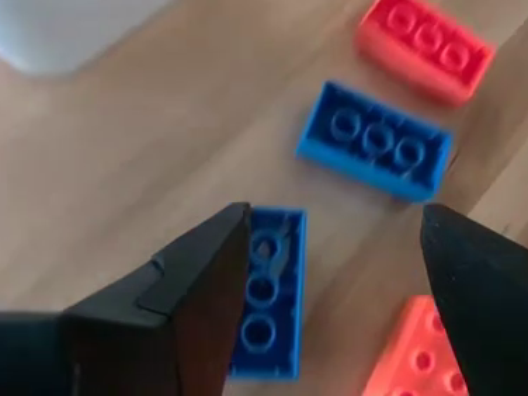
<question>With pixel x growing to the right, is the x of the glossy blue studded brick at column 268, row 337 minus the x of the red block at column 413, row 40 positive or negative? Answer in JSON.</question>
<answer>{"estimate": "negative"}</answer>
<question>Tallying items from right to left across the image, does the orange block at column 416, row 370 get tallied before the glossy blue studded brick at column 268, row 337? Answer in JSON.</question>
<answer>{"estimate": "yes"}</answer>
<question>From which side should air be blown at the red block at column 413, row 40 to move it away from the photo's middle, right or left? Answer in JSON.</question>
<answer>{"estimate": "left"}</answer>
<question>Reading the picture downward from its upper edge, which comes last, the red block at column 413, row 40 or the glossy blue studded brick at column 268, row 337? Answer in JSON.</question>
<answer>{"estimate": "the glossy blue studded brick"}</answer>
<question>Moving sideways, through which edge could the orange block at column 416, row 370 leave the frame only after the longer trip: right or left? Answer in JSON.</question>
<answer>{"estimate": "left"}</answer>
